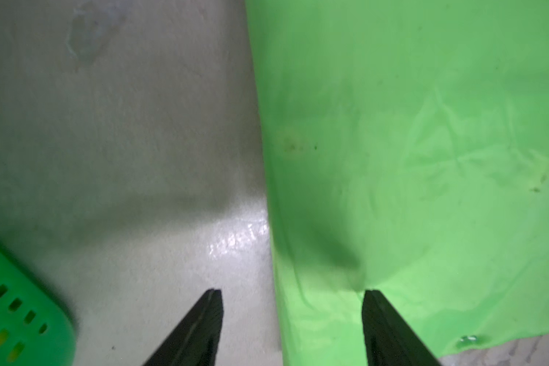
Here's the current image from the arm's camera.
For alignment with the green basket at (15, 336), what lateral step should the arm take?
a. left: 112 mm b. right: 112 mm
a.
